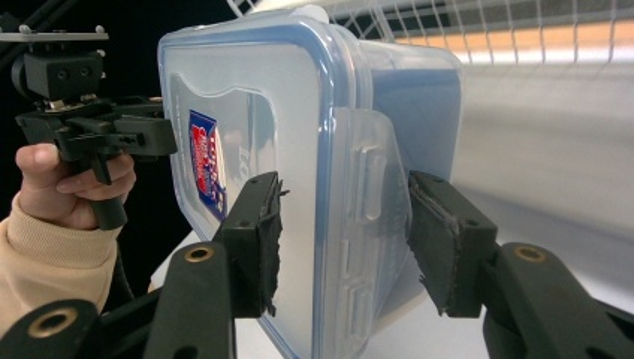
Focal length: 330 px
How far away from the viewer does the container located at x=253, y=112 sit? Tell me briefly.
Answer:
It's roughly 14.0 centimetres from the lens.
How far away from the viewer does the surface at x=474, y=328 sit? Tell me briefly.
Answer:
It's roughly 23.7 centimetres from the lens.
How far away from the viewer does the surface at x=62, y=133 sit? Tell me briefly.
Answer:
It's roughly 21.0 centimetres from the lens.
